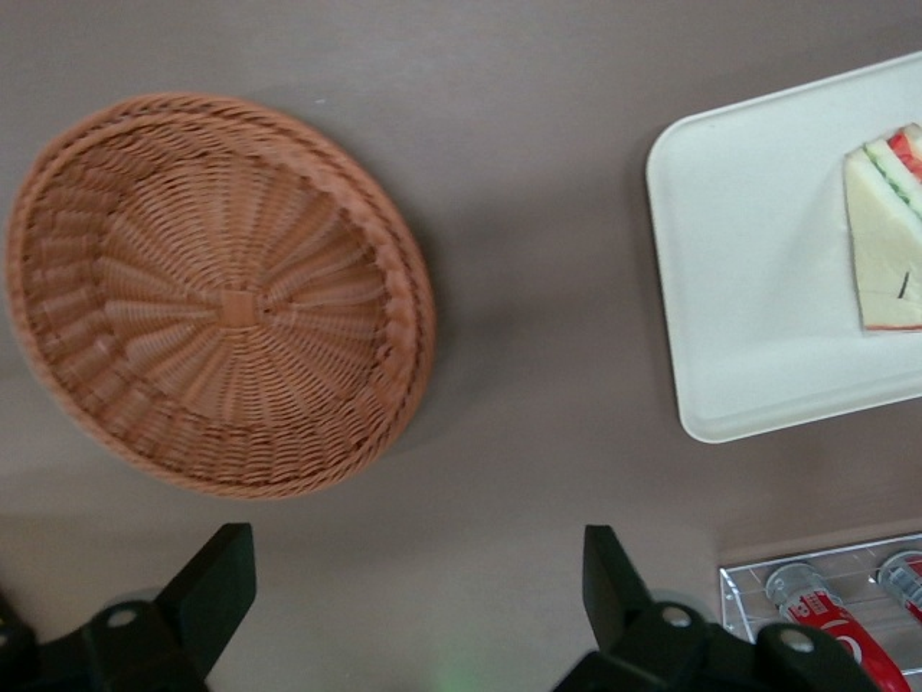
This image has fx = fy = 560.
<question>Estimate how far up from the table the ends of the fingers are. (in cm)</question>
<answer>28.7</answer>
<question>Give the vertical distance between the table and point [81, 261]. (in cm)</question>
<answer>2.2</answer>
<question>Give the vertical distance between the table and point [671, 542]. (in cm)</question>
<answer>0.0</answer>
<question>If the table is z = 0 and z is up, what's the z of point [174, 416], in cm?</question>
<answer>1.8</answer>
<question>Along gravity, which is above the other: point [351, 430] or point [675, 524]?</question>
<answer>point [351, 430]</answer>
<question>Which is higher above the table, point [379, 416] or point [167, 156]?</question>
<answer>point [379, 416]</answer>
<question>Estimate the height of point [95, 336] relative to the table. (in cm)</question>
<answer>2.3</answer>
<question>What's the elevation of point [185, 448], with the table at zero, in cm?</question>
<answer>3.4</answer>
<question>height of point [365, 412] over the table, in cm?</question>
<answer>3.2</answer>
